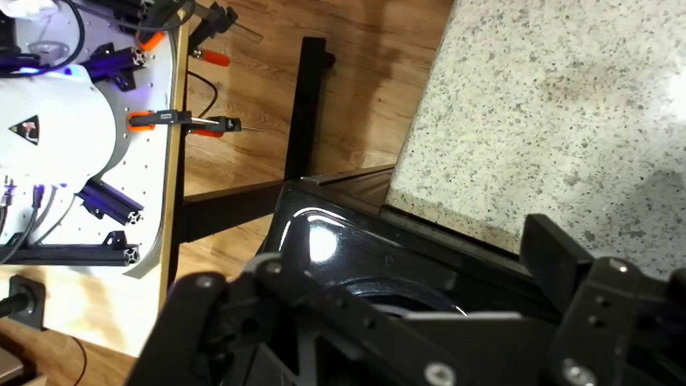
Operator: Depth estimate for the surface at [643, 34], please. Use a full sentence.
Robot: The surface at [643, 34] lies at roughly 14.0 in from the camera.
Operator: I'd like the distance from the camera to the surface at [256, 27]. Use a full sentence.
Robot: Seen from the camera, the surface at [256, 27] lies at a depth of 54.6 in.
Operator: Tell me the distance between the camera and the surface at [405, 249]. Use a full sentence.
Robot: The range from the camera to the surface at [405, 249] is 15.0 in.
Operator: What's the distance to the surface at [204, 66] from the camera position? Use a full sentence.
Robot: Seen from the camera, the surface at [204, 66] lies at a depth of 57.3 in.
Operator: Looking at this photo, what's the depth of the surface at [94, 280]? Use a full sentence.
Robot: The image puts the surface at [94, 280] at a depth of 25.9 in.
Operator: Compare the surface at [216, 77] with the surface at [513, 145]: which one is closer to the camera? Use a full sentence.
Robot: Between the surface at [216, 77] and the surface at [513, 145], the one that comes first in depth is the surface at [513, 145].
